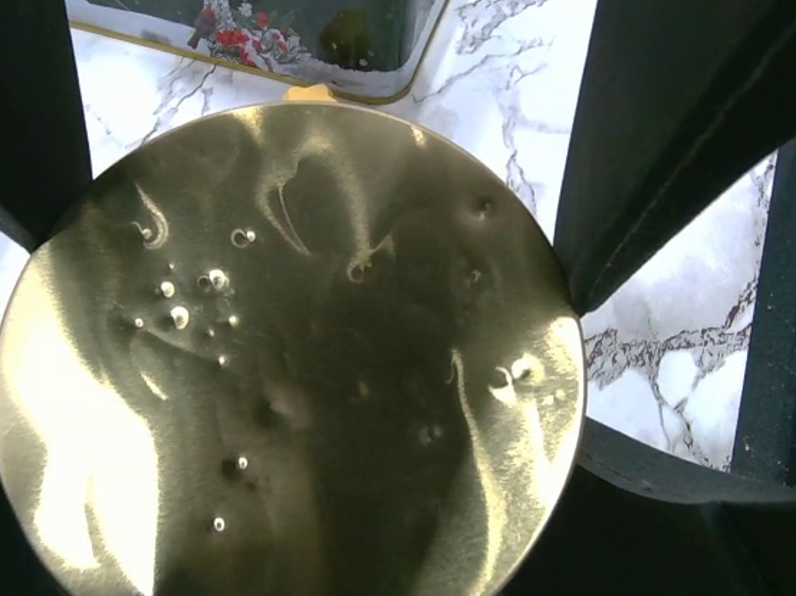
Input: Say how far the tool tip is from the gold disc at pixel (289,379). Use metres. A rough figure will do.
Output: 0.07
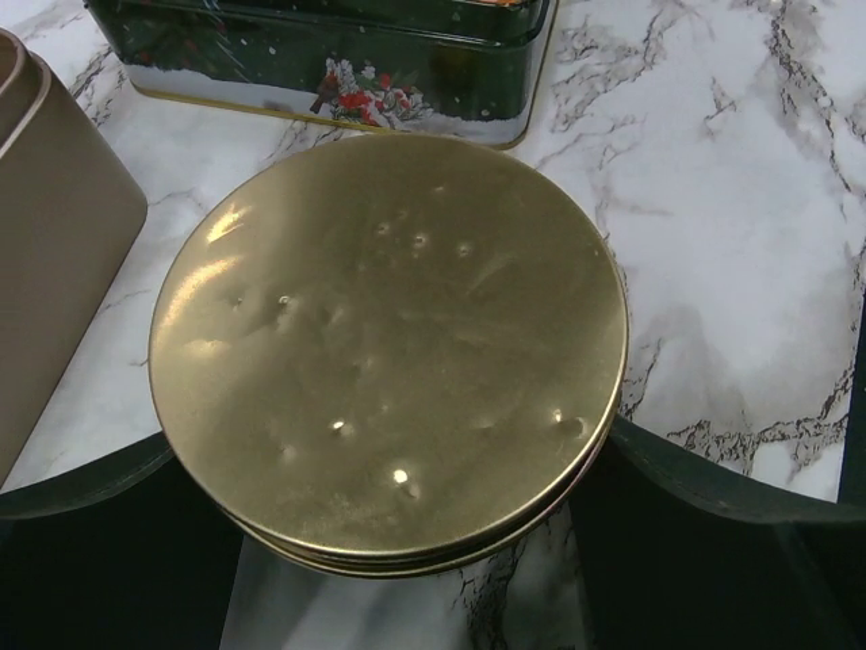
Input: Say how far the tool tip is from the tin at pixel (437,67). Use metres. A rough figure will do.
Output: 0.11
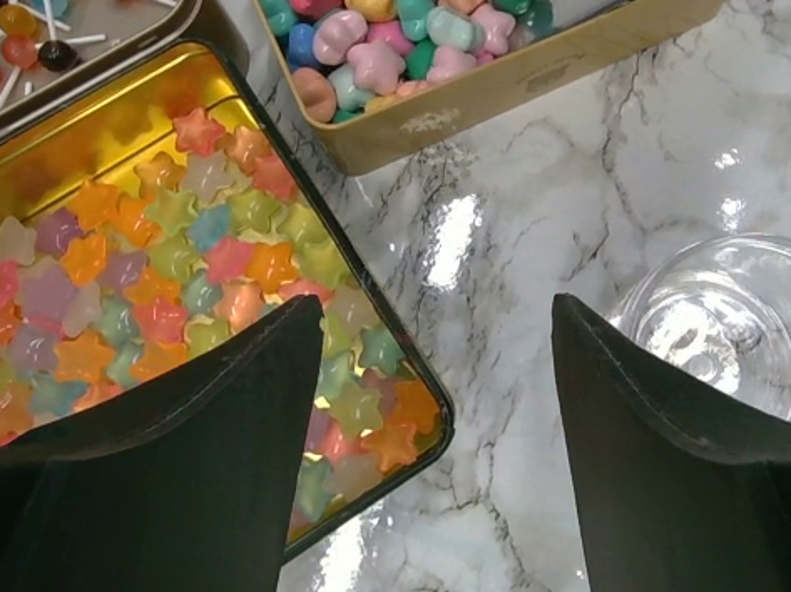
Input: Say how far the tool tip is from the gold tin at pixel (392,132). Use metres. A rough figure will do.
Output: 0.12
